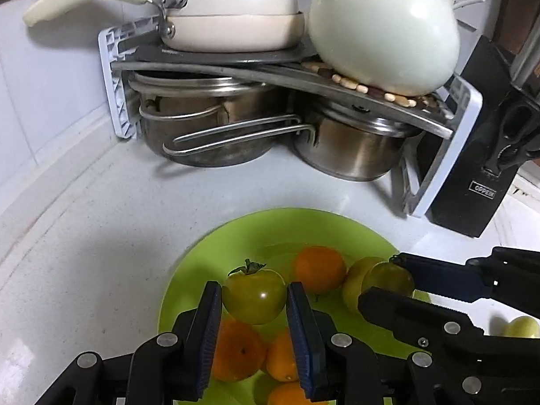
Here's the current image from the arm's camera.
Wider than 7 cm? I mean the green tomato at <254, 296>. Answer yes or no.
No.

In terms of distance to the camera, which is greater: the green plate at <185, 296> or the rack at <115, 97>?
rack

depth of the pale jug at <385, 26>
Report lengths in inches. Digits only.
6.0

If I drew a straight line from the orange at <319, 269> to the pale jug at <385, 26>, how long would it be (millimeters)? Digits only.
197

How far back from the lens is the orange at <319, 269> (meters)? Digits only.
0.192

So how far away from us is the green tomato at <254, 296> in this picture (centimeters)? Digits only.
11.3

